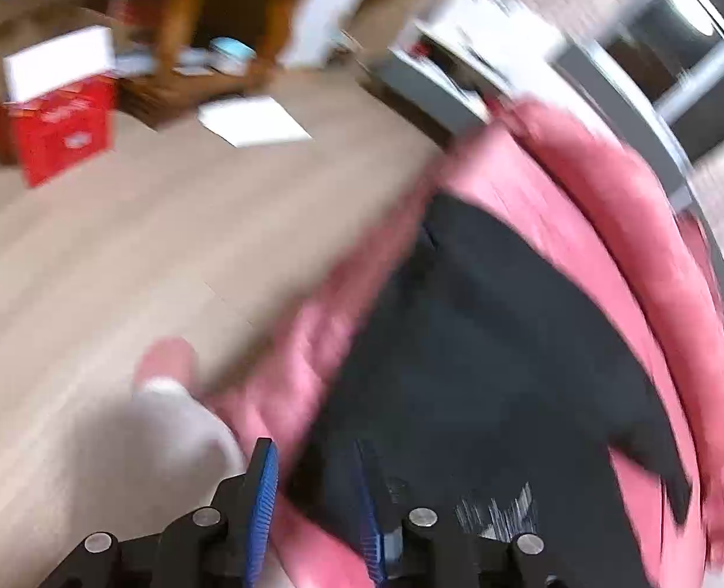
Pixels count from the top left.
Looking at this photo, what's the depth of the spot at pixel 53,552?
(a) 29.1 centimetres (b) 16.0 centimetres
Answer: a
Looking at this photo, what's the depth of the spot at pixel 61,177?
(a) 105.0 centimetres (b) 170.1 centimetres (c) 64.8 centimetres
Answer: c
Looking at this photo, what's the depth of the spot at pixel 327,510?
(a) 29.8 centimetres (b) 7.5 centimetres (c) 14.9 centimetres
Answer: c
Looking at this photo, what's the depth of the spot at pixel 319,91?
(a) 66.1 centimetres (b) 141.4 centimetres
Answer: b
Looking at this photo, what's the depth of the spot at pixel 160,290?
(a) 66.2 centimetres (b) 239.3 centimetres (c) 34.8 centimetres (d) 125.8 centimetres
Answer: a
